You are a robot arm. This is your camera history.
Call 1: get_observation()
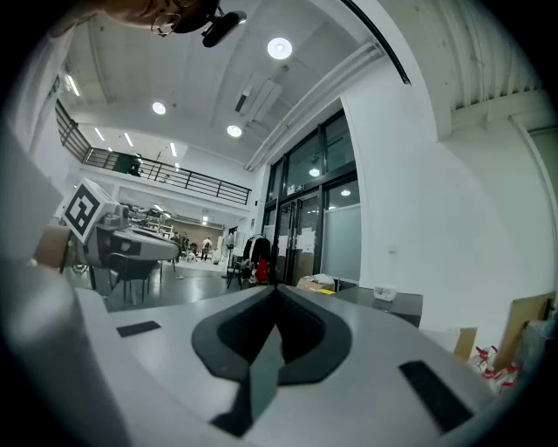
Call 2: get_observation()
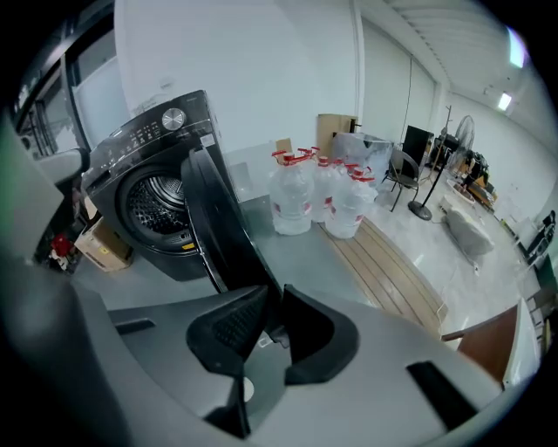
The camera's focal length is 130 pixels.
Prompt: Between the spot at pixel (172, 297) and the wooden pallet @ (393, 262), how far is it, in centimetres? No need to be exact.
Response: 157

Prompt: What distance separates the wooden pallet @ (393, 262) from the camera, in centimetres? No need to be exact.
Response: 78

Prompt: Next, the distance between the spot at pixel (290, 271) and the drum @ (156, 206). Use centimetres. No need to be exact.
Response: 96

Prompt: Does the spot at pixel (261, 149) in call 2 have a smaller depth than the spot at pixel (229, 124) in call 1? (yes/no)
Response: Yes

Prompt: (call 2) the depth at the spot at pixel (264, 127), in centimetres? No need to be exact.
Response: 109

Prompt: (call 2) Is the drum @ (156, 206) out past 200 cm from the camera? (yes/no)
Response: No

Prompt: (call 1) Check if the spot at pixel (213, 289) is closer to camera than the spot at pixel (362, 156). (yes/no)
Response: No

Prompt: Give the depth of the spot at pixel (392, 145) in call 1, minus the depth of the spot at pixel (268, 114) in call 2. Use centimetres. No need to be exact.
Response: 27

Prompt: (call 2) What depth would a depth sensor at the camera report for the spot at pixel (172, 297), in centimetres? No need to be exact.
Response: 64

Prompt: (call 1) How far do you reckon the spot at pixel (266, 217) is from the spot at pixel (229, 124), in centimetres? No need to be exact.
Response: 401

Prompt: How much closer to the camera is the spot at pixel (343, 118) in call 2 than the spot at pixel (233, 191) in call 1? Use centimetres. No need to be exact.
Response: 437

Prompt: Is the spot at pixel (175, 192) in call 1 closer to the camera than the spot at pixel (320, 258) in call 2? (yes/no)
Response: No

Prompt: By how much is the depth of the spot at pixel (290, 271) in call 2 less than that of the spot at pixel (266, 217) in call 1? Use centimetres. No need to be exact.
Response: 412

